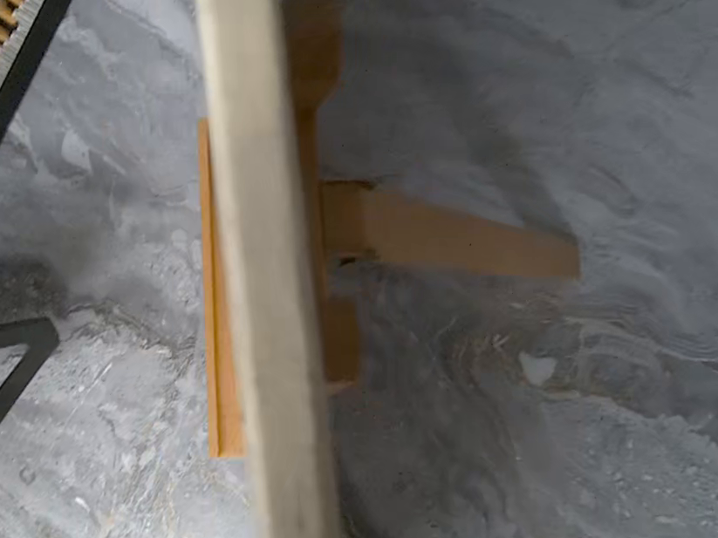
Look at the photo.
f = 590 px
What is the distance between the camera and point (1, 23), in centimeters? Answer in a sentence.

Looking through the camera, point (1, 23) is about 43.6 centimeters away.

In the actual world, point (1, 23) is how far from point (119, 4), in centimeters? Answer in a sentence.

The vector from point (1, 23) to point (119, 4) has a length of 9.5 centimeters.

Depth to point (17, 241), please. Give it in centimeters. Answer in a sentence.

Along the camera's viewing axis, point (17, 241) is 42.8 centimeters out.

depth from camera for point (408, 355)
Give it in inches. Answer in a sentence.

The range from the camera to point (408, 355) is 14.8 inches.

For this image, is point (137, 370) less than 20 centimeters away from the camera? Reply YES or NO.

NO

